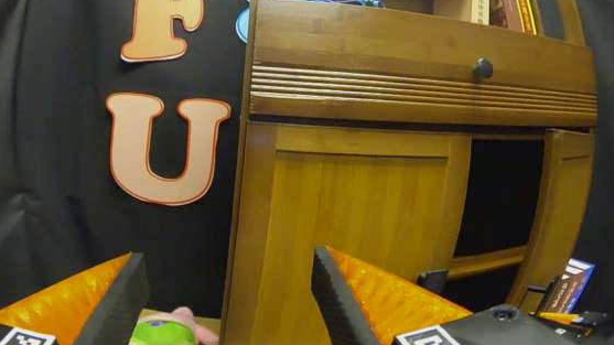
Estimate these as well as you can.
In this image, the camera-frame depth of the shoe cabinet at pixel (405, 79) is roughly 0.368 m.
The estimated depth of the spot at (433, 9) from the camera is 0.724 m.
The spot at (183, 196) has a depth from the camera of 0.873 m.
